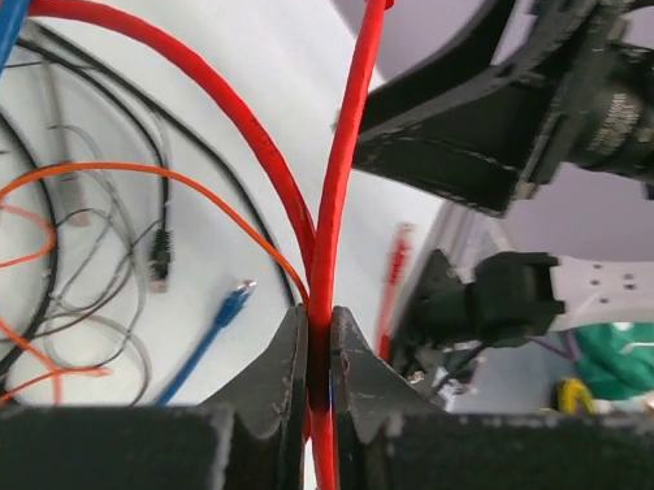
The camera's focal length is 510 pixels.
Distance of pixel column 51, row 191 from the lens? Answer in m. approximately 0.316 meters
Which one is more distant from the lens: pixel column 460, row 108 or pixel column 117, row 302? pixel column 117, row 302
Compute the depth of pixel column 1, row 82 in camera coordinates. Answer in m. approximately 0.317 meters
need distance pixel column 418, row 377 to pixel column 1, row 82
Answer in m. approximately 0.437 meters
Guess how far pixel column 424, row 287 is from the lens. Answer in m. approximately 0.589 meters
